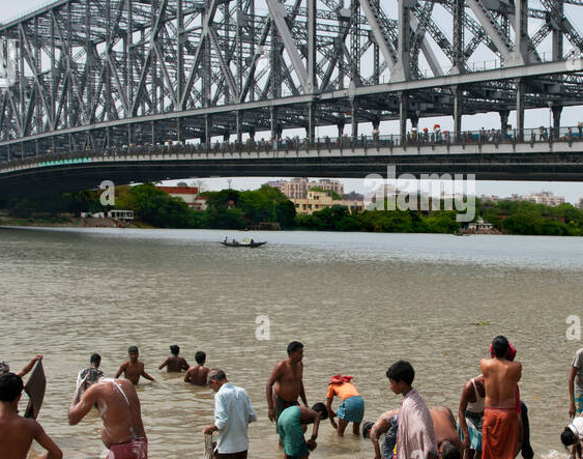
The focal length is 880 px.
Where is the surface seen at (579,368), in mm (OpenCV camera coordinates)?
(3596, 1740, 10661)

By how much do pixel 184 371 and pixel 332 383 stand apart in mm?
5740

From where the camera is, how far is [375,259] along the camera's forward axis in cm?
6544

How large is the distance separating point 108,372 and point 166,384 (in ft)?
6.95

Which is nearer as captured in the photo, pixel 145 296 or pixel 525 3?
pixel 145 296

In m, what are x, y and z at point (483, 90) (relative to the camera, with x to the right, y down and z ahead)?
(13.13, -9.53, 59.50)

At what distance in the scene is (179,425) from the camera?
13.6m

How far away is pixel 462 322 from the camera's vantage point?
2676cm

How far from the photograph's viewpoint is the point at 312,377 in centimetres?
1736

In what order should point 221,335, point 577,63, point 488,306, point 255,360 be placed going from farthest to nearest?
point 577,63, point 488,306, point 221,335, point 255,360

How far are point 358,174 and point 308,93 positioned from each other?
39.8 ft

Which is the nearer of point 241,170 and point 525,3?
point 525,3

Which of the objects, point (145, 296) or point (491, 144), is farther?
point (491, 144)

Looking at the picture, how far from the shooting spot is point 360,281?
4424 cm

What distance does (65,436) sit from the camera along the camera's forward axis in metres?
13.0

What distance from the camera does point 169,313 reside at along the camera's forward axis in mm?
30024

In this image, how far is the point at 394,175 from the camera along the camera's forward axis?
6160 cm

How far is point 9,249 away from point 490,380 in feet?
220

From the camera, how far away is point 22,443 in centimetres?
613

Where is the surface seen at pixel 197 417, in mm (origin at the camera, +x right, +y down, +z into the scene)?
(-1445, 2950, 14209)

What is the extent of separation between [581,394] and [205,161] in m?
64.9

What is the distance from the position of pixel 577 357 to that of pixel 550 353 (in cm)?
1003

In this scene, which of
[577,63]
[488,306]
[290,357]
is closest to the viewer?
[290,357]
